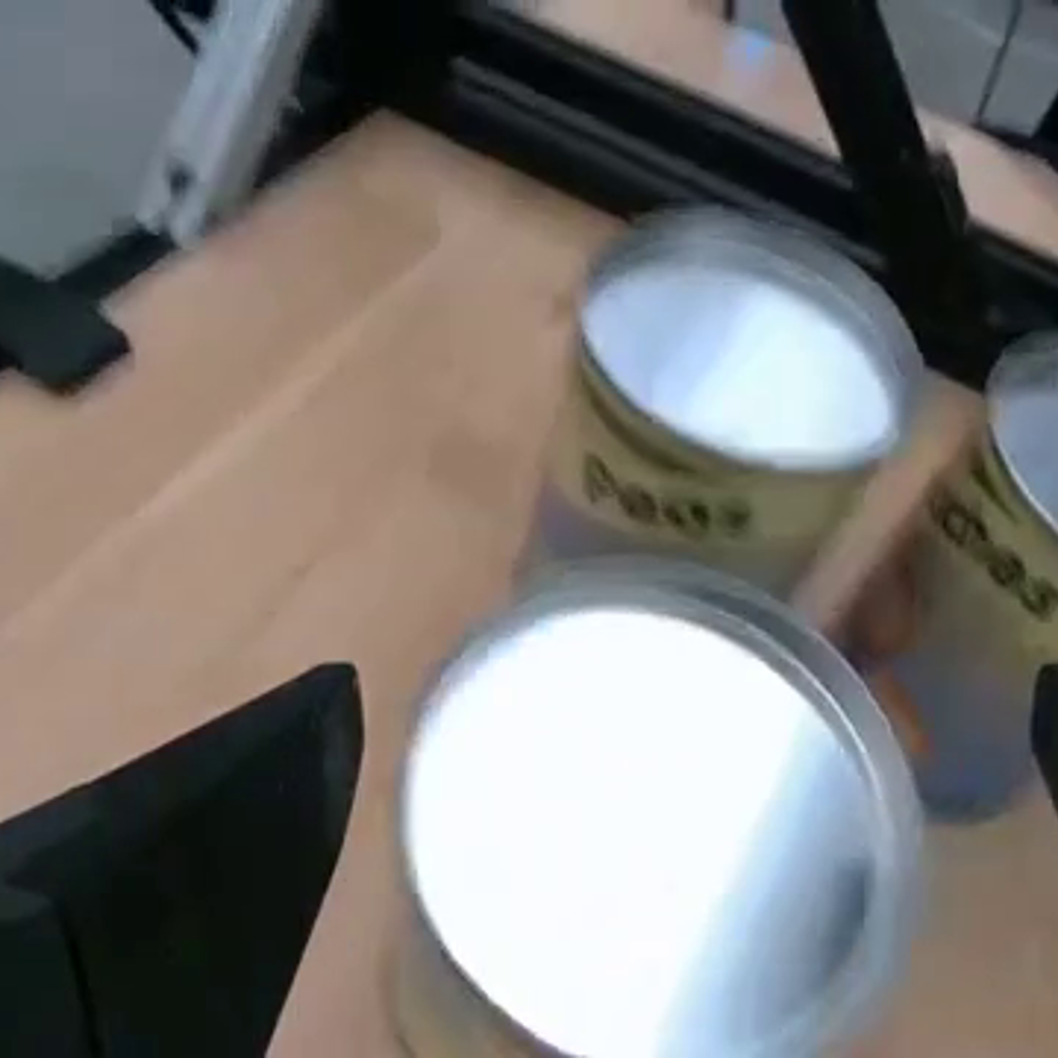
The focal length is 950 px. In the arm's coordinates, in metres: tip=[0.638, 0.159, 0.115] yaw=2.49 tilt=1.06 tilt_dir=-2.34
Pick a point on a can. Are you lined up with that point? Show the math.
Can: pixel (665, 812)
Spot straight below the gripper: (679, 756)
Offset right in the picture ≈ -0.002 m
Offset up in the picture ≈ -0.008 m
Picture right, in the arm's axes = (cos(yaw), sin(yaw)) = (cos(2.49), sin(2.49)) = (-0.795, 0.606)
Picture up, in the arm's axes = (-sin(yaw), cos(yaw)) = (-0.606, -0.795)
Move = offset right * picture right + offset up * picture up = -0.002 * (-0.795, 0.606) + (-0.008) * (-0.606, -0.795) = (0.006, 0.005) m
New position = tip + move = (0.638, 0.159) + (0.006, 0.005) = (0.644, 0.164) m
Length of the move = sqrt(0.006^2 + 0.005^2) = 0.008 m
Lined up (within 0.02 m)? 0.008 < 0.02, so yes
